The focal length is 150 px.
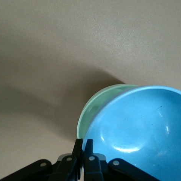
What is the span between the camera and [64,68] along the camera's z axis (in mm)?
226

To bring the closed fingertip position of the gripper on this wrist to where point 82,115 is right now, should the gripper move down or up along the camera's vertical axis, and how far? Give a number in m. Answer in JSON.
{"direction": "up", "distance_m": 0.030}

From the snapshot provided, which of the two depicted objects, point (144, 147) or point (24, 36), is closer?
point (144, 147)

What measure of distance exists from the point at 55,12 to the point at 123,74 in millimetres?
138

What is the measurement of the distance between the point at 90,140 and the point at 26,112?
0.137m

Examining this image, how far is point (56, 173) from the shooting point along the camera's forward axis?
0.092 m

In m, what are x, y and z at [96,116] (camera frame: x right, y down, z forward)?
(0.005, 0.023, 0.127)

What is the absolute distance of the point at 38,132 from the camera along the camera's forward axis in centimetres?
25.4

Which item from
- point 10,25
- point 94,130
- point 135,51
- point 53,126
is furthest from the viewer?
point 53,126

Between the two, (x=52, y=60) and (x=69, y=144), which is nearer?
(x=52, y=60)

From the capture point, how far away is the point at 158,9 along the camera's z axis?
21.8 centimetres

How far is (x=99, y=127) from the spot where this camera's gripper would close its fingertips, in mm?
29

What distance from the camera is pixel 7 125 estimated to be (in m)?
0.242

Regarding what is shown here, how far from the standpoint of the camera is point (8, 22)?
0.198 m

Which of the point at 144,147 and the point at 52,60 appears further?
the point at 52,60

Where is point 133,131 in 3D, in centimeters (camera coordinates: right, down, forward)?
(5.4, 5.2, 18.1)

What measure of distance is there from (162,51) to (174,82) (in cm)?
6.4

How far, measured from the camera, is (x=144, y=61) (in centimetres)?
24.0

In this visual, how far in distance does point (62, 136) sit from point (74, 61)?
0.135 meters

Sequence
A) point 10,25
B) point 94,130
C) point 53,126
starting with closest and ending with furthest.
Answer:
point 94,130
point 10,25
point 53,126

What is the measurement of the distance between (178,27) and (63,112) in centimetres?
23.4

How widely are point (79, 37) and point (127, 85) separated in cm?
9.9

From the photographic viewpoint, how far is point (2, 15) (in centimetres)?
19.5

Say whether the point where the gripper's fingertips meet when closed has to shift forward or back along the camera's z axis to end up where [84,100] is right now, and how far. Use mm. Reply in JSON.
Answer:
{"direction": "forward", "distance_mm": 83}

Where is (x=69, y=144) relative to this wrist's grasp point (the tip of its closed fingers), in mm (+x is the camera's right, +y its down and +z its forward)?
(-31, 36, 106)

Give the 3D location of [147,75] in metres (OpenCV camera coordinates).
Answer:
(0.099, -0.025, 0.248)

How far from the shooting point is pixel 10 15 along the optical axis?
0.196 metres
